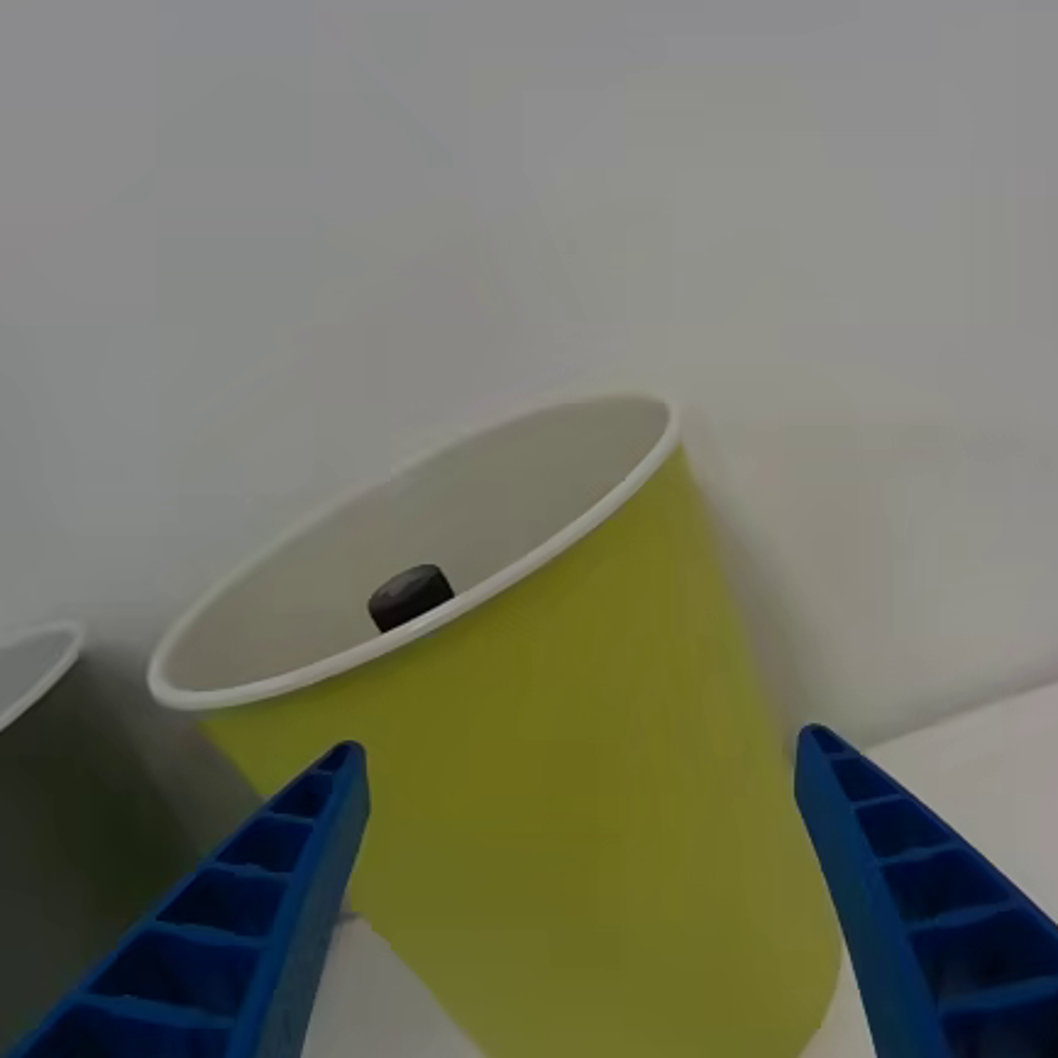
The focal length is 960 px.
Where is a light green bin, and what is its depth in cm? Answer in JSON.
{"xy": [599, 849], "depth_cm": 29.2}
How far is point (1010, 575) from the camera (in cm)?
45.1
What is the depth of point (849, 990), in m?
0.36
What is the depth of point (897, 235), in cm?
39.2
